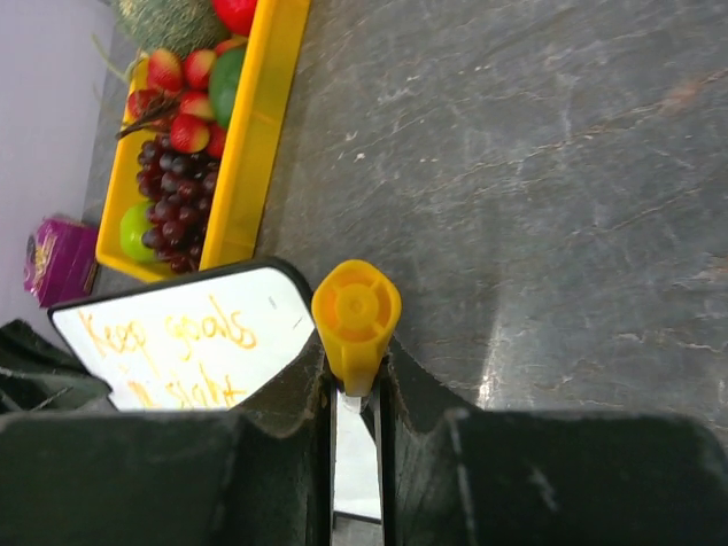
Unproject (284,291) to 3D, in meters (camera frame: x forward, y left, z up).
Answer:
(0.238, 0.042, -0.010)

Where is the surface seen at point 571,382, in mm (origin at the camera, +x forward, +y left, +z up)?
(269, -125, -66)

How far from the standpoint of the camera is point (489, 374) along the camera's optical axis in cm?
30.0

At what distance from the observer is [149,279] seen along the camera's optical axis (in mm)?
468

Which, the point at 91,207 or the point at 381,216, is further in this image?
the point at 91,207

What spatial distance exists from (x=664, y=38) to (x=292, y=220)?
1.028 ft

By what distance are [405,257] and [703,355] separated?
0.195 meters

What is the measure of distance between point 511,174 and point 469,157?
0.036 meters

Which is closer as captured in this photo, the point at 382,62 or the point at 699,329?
the point at 699,329

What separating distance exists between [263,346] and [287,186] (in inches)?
8.65

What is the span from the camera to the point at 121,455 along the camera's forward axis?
32 mm

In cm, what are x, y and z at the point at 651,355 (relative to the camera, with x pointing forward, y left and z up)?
(24.6, -15.9, -4.5)

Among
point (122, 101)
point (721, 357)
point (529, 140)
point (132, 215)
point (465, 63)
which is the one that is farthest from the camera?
point (122, 101)

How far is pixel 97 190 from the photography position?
0.733 meters

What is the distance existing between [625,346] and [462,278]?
110mm

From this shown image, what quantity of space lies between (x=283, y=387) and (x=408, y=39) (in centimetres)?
36.5

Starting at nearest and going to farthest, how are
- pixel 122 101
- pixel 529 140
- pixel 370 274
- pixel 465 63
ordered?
1. pixel 370 274
2. pixel 529 140
3. pixel 465 63
4. pixel 122 101

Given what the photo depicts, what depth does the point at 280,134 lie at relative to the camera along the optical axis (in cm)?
46.1

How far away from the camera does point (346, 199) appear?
39.6 centimetres

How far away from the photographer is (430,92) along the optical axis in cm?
35.6

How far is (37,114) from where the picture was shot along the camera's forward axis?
759 millimetres

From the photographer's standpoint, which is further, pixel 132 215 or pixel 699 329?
pixel 132 215

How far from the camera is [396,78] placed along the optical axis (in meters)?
0.378
